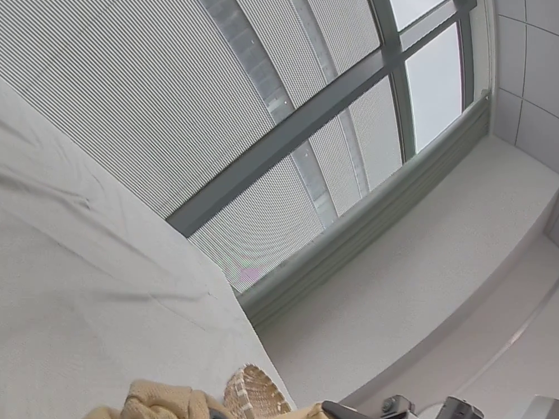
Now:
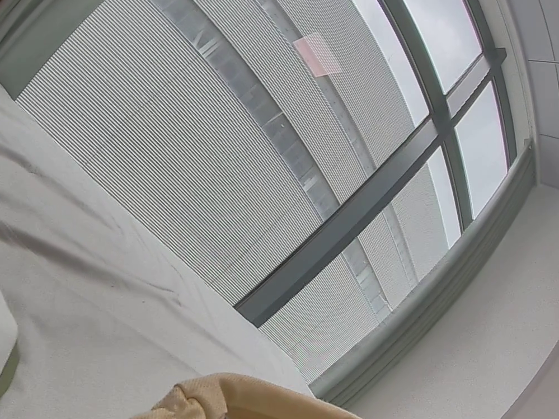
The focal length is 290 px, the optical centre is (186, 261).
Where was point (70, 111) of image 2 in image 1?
[1, 30]
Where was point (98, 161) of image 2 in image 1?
[28, 78]
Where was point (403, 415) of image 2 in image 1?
[326, 329]
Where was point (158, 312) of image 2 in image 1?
[58, 211]
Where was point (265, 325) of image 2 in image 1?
[195, 235]
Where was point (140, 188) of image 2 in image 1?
[70, 103]
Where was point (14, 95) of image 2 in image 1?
out of view
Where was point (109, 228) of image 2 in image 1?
[26, 142]
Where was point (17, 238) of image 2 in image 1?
out of view
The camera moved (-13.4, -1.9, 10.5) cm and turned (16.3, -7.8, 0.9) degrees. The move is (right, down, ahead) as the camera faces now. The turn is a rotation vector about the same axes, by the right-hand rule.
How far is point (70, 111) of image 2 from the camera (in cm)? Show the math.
Same point in image 1: (1, 30)
Lens distortion: too large to triangulate
Depth by eye ~ 90.5 cm
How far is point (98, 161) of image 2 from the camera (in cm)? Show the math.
Same point in image 1: (28, 78)
Lens distortion: too large to triangulate
Depth by eye ~ 99.8 cm
